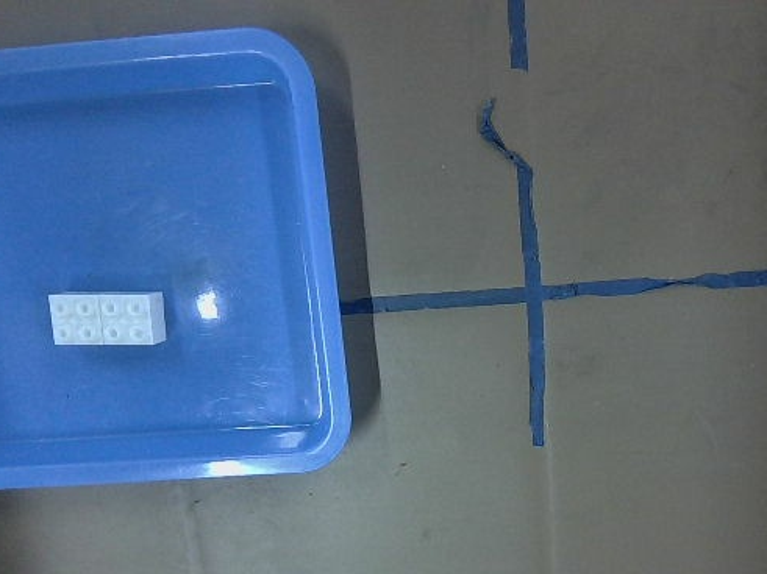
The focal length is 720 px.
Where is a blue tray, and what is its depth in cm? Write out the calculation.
Pixel: (152, 162)
Edges: (141, 38), (166, 477)
Size in pixels = sqrt((166 - 141)^2 + (477 - 38)^2) = 440 px
Real size: about 26.3 cm
Depth = focal length * real size / size in pixels = 720 * 26.3 / 440 = 43.0 cm
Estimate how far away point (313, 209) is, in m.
0.42
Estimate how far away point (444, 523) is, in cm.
49.6
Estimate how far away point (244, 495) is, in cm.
49.8
